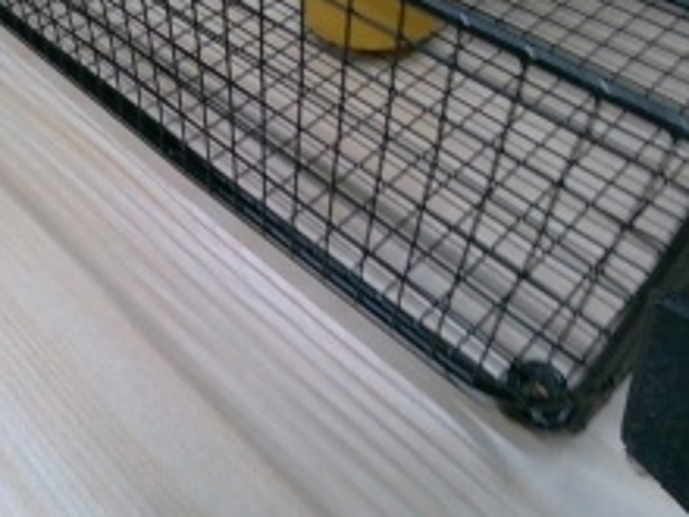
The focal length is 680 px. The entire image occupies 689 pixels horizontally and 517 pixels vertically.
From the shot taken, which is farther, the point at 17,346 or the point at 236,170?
the point at 236,170

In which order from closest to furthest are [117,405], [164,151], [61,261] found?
1. [117,405]
2. [61,261]
3. [164,151]

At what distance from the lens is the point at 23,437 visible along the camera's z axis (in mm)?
177

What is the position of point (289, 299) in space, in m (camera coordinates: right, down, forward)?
(-0.018, 0.013, 0.210)

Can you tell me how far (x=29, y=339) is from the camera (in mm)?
195

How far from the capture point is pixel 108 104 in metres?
0.254

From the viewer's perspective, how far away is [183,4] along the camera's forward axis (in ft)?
0.972

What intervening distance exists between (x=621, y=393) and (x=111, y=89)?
0.199 metres

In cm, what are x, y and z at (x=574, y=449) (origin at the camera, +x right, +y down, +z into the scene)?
(5.9, 5.0, 18.8)

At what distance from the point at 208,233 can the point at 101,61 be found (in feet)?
0.345

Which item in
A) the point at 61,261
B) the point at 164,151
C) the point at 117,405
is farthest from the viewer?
the point at 164,151

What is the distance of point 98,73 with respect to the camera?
0.258 m

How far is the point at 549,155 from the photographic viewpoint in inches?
9.72

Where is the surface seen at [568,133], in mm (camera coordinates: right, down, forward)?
(77, -44, 254)

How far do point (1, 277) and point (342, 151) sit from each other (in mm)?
124

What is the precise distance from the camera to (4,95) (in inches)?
10.26

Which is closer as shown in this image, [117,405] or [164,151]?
[117,405]

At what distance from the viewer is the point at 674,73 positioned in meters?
0.279

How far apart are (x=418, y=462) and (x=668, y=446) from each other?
101 mm

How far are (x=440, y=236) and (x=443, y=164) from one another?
3.2 cm

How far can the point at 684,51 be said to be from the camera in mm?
287

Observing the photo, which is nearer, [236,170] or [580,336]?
[580,336]

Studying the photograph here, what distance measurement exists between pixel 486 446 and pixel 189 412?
3.15 inches
